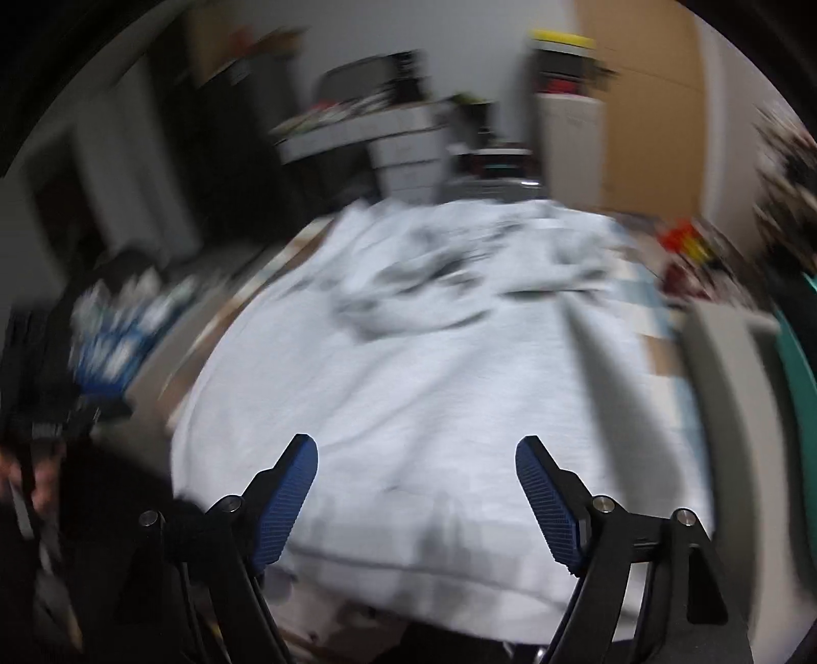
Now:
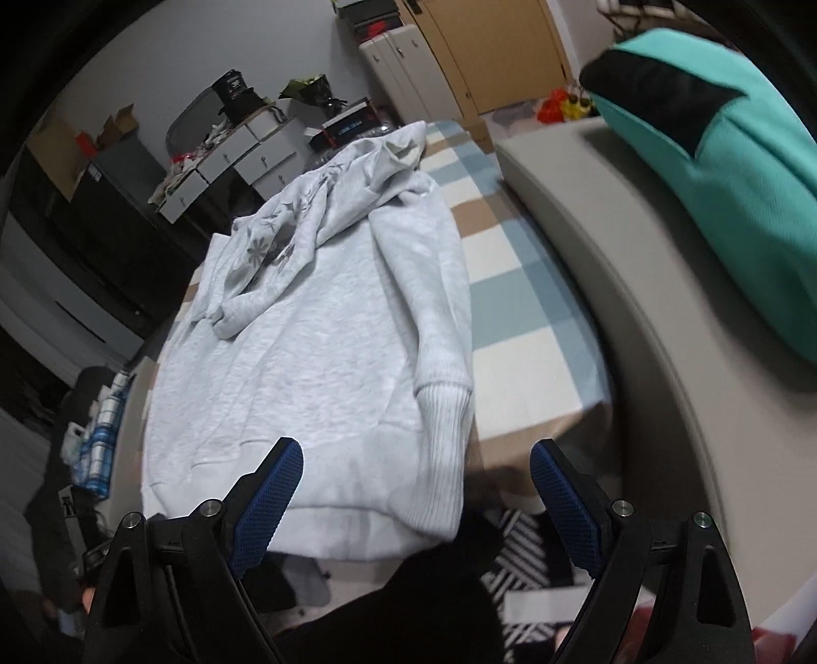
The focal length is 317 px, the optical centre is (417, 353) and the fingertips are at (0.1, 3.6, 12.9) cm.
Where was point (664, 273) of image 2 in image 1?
[776, 490]
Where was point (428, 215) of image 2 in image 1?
[626, 332]
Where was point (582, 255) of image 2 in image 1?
[736, 450]
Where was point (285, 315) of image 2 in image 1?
[449, 351]
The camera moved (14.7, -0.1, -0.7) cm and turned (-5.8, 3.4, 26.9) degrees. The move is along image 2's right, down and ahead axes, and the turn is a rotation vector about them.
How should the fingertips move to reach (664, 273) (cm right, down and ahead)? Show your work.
Same point in image 1: (776, 490)
Lens distortion: too large to triangulate
Depth ~ 11.5 cm
Right of the camera ~ 11.9 cm
Down from the camera ~ -3.9 cm
Offset = (right, down, depth) - fingertips = (11.9, -3.9, 11.5) - (0.1, 3.6, 12.9) = (11.8, -7.5, -1.4) cm
Is that point where the fingertips would close? no
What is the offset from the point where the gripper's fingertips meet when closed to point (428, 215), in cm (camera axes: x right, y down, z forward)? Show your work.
Same point in image 1: (626, 332)
Lens distortion: too large to triangulate
Depth ~ 28.7 cm
Right of the camera ~ 1.0 cm
Down from the camera ~ -13.5 cm
Offset = (right, down, depth) - fingertips = (1.0, -13.5, 28.7) - (0.1, 3.6, 12.9) = (0.9, -17.1, 15.8) cm
Is that point where the fingertips would close? no
